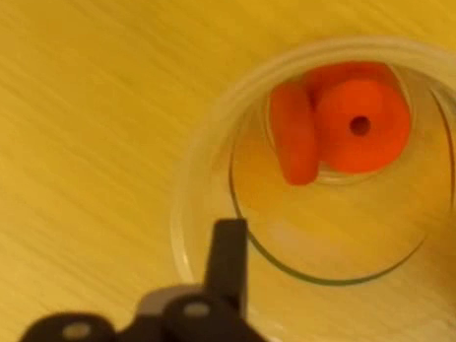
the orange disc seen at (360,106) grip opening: 34 mm
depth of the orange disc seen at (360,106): 254 mm
